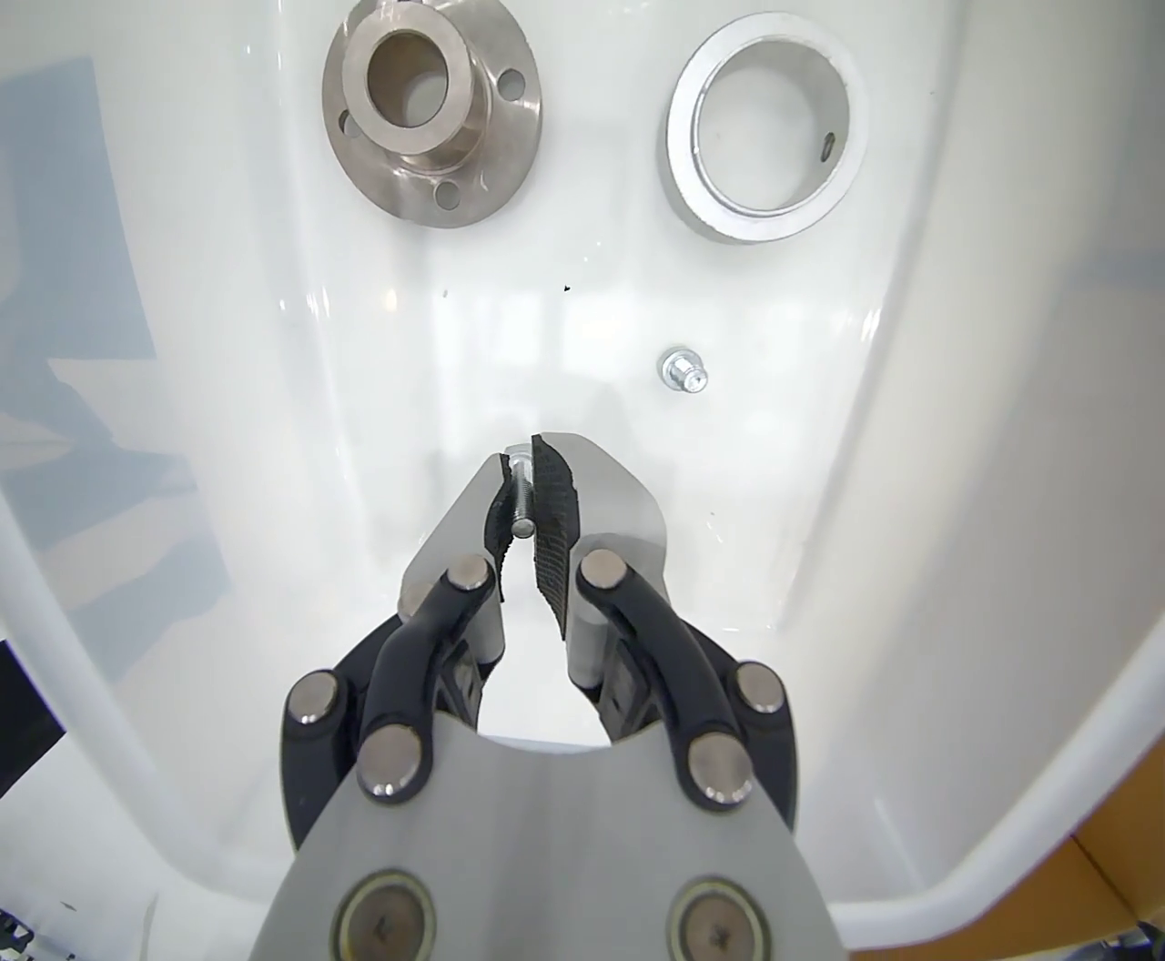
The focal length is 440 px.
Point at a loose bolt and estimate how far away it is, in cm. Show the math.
Location: (683, 374)
Endpoints: (660, 365), (707, 374)
Size in the image = sqrt((707 - 660)**2 + (374 - 365)**2) = 48 px
Real size ~ 1.5 cm
Distance = focal length * real size / size in the image = 440 * 1.5 / 48 = 13.8 cm
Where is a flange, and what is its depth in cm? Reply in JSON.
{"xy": [454, 181], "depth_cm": 11.4}
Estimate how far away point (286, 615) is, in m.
0.195
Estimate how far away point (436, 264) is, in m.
0.130
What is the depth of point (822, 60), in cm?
9.4
